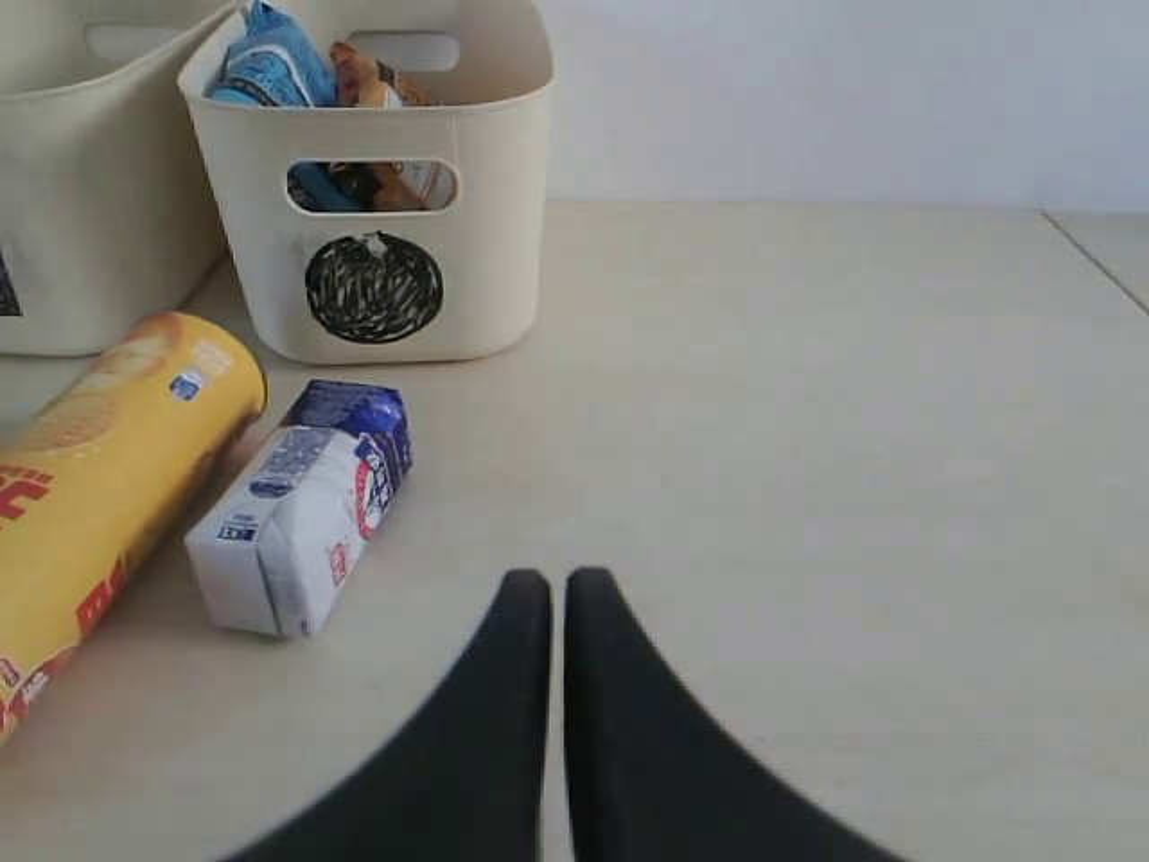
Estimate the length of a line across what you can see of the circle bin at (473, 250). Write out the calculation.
Physical size ≈ 15.8 cm
Opposite edges: (212, 182), (544, 182)
Size in the image = 544 - 212 = 332 px
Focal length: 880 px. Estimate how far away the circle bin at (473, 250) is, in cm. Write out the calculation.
Distance from the camera = focal length × physical size / size in the image = 880 × 15.8 / 332 = 41.9 cm
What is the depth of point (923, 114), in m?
0.63
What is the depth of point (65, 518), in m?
0.30
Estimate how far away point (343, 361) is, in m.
0.48
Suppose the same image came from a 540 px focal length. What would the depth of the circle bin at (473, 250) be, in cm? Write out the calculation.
Distance from the camera = focal length × physical size / size in the image = 540 × 15.8 / 332 = 25.7 cm
